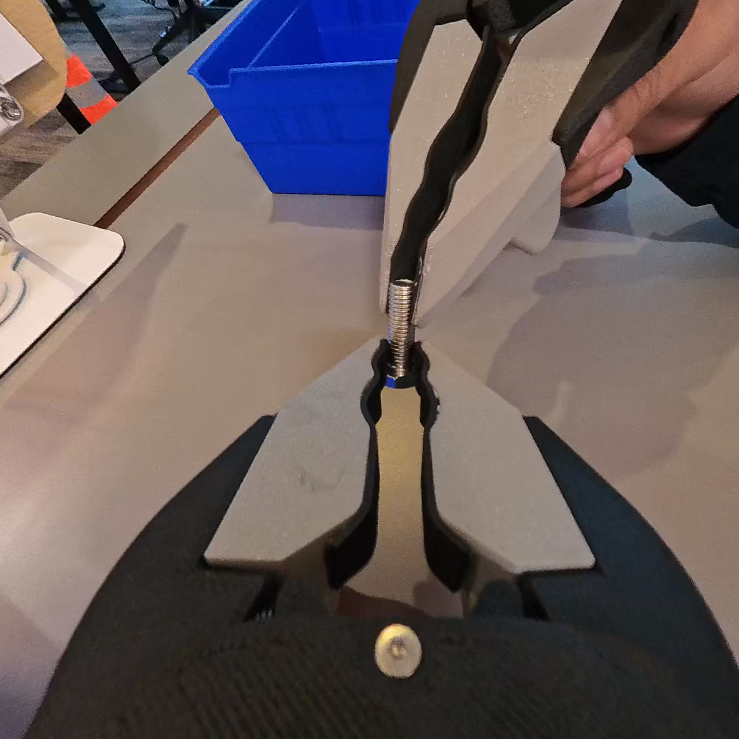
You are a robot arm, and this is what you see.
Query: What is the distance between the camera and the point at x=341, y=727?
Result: 4.3 cm
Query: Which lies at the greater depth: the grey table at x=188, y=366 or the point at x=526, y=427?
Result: the grey table at x=188, y=366
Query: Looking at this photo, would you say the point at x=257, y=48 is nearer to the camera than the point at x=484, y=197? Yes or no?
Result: no
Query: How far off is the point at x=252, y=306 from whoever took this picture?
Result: 30.5 cm
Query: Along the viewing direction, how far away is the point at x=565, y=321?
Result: 23.8 cm
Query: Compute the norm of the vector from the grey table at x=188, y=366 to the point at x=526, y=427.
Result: 25.7 cm
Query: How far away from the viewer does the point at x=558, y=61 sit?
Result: 10.8 cm
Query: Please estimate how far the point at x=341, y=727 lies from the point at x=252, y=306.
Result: 28.8 cm
